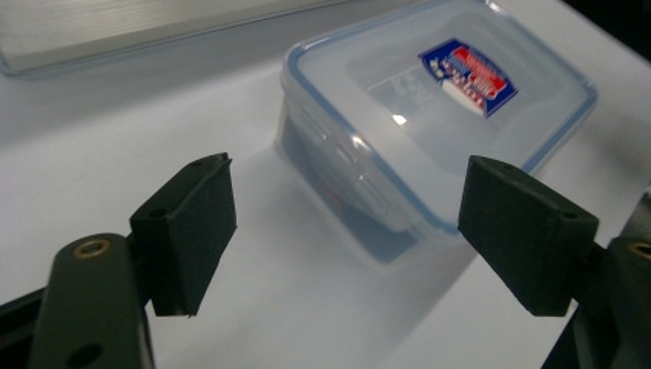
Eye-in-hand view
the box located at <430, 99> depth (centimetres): 16.6
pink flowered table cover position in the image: Not visible
